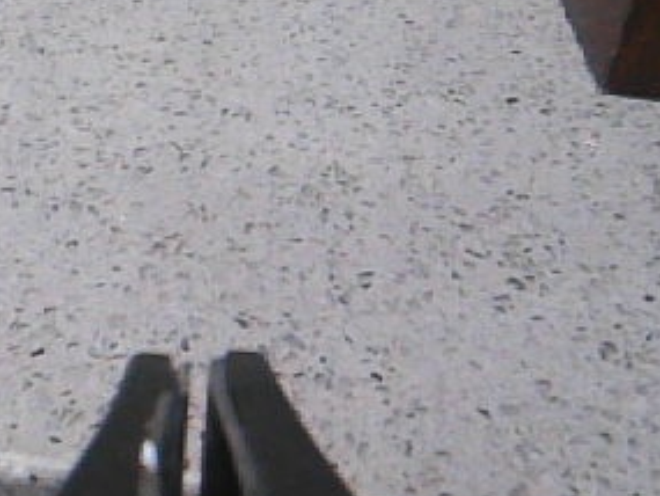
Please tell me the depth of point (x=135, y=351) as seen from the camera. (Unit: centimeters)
19.2cm
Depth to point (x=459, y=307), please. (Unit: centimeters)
21.1cm
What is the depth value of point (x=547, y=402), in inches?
7.7in
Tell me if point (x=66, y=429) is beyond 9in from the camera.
no
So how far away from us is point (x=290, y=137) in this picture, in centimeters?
24.3cm
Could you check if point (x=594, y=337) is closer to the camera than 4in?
no
